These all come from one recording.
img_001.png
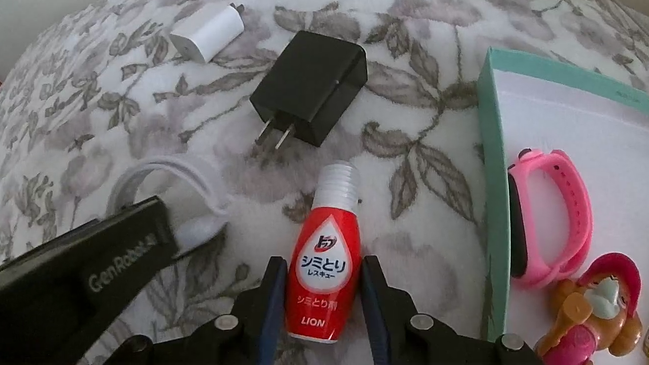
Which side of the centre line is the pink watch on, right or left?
Right
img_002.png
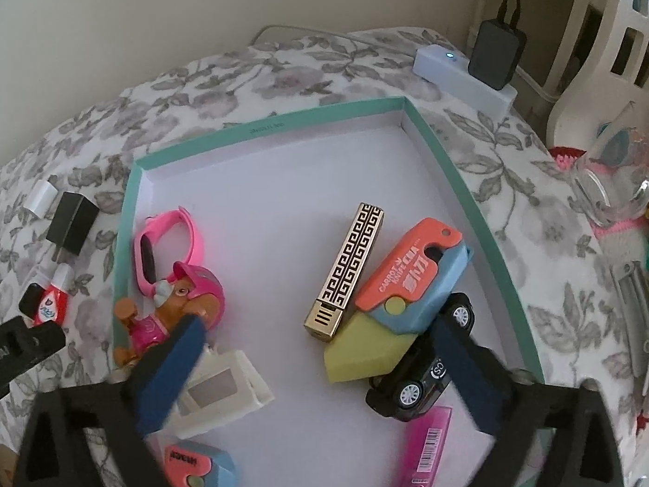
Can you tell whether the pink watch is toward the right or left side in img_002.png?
Left
